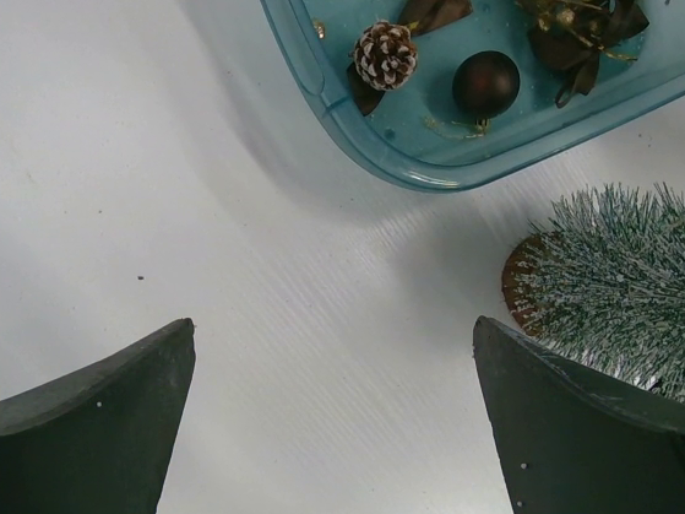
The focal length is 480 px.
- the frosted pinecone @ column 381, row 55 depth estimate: 33 centimetres
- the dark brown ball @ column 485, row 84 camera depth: 34 centimetres
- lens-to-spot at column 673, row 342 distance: 25 centimetres
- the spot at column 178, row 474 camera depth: 31 centimetres
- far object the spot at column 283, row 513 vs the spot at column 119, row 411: The spot at column 283, row 513
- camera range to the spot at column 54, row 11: 31 centimetres
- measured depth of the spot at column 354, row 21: 36 centimetres
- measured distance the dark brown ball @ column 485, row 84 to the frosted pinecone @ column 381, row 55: 8 centimetres
